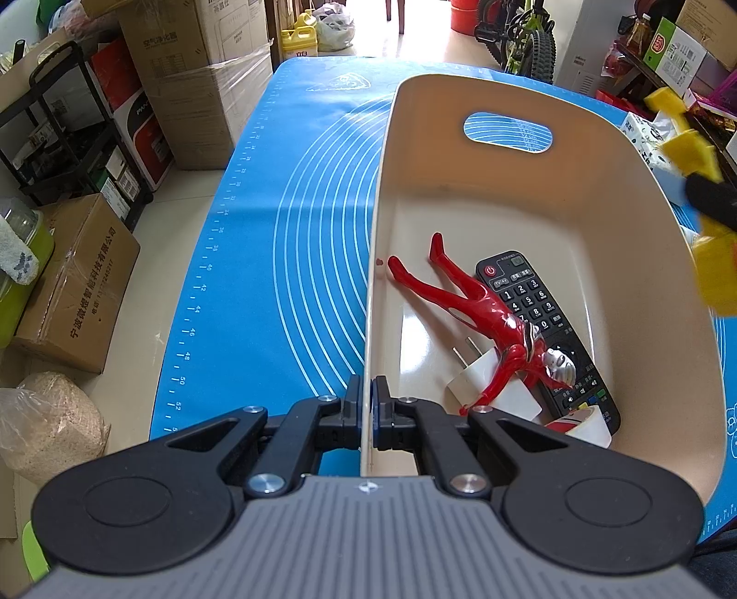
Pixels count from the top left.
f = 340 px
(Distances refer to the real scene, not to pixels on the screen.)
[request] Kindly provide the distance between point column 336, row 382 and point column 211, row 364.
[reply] 9.5 centimetres.
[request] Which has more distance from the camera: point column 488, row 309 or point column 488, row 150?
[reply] Point column 488, row 150.
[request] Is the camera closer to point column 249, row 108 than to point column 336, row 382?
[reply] No.
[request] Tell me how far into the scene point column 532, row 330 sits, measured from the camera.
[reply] 21.1 centimetres.
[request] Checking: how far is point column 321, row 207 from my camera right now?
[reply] 30.1 centimetres.
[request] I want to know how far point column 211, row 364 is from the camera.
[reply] 23.3 centimetres.
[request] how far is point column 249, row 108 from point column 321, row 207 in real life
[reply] 84.8 centimetres.
